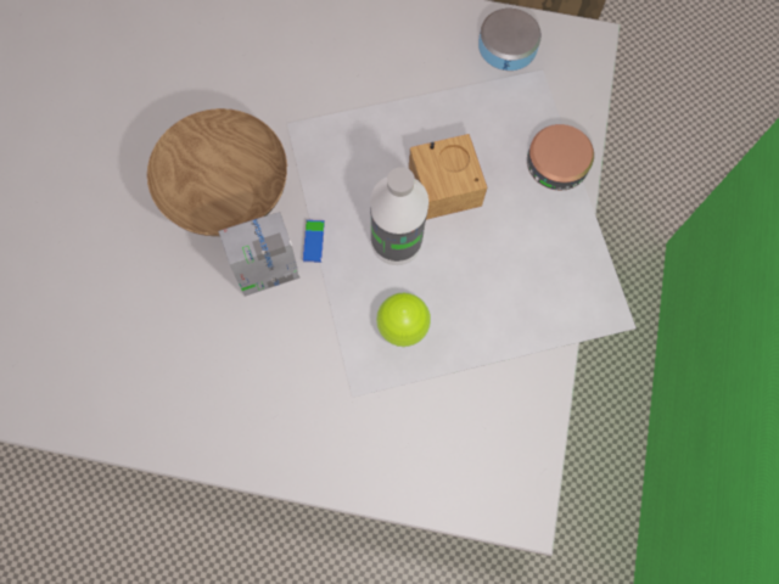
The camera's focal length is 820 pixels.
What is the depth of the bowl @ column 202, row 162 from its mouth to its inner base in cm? ~7.9 centimetres.
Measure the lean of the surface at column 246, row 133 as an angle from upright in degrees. ~30°.
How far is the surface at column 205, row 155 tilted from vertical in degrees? ~40°.
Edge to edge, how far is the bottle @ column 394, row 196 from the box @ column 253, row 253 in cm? ~10.0 centimetres.
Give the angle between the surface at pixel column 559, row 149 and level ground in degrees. ~0°.
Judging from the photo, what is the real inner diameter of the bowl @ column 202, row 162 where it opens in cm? ~17.0 centimetres.
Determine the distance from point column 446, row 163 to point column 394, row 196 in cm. ~16.3 centimetres.
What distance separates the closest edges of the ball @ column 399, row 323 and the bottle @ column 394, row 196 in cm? ~5.0 centimetres.
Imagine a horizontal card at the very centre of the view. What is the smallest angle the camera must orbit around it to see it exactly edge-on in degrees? ~71°.
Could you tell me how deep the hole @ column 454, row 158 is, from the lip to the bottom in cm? ~0.7 centimetres.
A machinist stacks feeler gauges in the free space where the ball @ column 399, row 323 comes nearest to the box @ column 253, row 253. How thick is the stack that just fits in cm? ~11.3 centimetres.
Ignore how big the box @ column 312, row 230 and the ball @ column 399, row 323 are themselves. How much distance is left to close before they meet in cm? ~10.3 centimetres.
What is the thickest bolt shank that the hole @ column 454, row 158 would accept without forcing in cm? ~4.0 centimetres.
